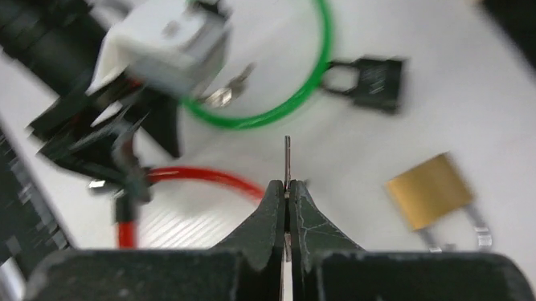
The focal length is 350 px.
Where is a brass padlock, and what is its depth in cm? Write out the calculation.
Location: (430, 191)
Endpoints: (415, 230), (471, 194)
Apparent span = sqrt((471 - 415)**2 + (230 - 194)**2) = 67 px
True span ~ 6.1 cm
Depth = focal length * true span / apparent span = 350 * 6.1 / 67 = 31.9 cm
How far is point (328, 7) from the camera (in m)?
0.374
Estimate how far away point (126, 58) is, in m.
0.184
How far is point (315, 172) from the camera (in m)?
0.341
